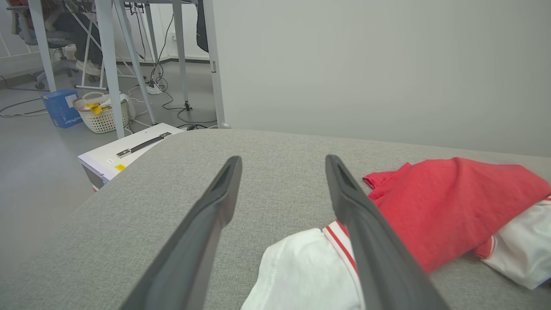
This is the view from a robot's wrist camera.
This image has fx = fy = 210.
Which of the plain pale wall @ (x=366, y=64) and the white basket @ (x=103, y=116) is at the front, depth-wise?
The plain pale wall

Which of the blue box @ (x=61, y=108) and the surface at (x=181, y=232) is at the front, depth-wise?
The surface at (x=181, y=232)

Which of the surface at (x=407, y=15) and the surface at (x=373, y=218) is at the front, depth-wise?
The surface at (x=373, y=218)

